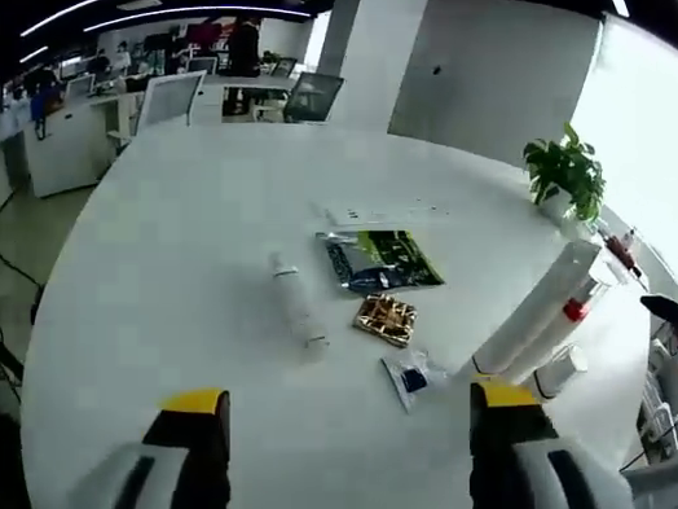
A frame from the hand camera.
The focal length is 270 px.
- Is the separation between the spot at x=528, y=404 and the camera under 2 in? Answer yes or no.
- no
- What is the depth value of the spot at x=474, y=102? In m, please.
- 2.360 m
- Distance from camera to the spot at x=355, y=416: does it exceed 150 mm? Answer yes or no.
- yes
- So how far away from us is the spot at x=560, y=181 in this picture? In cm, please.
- 68.6 cm
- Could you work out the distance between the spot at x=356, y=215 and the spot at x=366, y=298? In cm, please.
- 18.2 cm
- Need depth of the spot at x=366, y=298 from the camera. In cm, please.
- 30.8 cm
